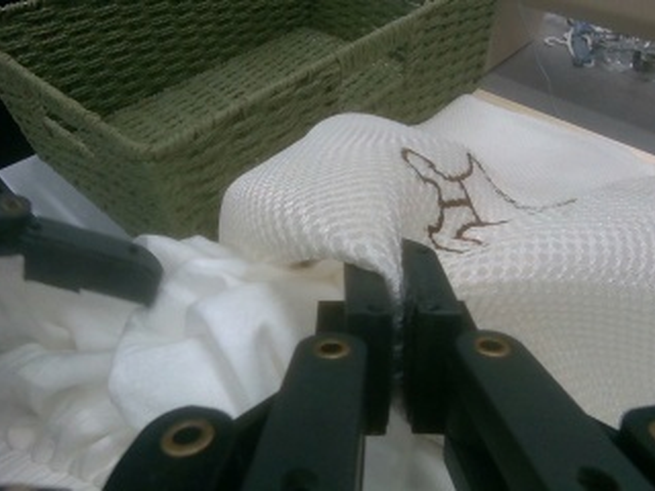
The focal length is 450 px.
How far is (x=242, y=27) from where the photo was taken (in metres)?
0.503

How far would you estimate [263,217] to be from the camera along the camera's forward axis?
128mm

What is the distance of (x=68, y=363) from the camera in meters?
0.169

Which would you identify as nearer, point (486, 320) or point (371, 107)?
point (486, 320)

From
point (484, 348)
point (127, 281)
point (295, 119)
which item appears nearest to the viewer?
point (484, 348)

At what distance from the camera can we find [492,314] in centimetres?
12.3

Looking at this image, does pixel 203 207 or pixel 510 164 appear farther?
pixel 510 164

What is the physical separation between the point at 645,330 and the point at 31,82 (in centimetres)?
33.8

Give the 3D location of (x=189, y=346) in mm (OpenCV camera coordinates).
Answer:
(-34, 25, 111)

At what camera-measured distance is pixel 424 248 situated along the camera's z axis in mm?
108

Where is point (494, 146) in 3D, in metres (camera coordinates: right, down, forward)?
(0.149, -0.088, 0.389)

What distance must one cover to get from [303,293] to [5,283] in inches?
4.54

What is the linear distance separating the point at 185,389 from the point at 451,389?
62 mm

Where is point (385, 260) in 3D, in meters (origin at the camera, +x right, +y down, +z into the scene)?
(0.013, 0.003, 0.094)

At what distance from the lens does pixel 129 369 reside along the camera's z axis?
0.113m

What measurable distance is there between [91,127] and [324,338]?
23.5 centimetres

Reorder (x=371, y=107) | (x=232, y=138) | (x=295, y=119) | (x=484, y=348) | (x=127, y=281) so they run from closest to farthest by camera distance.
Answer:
1. (x=484, y=348)
2. (x=127, y=281)
3. (x=232, y=138)
4. (x=295, y=119)
5. (x=371, y=107)

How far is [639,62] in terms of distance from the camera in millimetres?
1683

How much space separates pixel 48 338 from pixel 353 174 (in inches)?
5.19

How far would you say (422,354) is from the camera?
3.07 inches

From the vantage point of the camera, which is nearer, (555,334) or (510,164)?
(555,334)

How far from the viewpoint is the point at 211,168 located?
25.7 cm

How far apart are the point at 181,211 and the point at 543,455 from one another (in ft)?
0.773
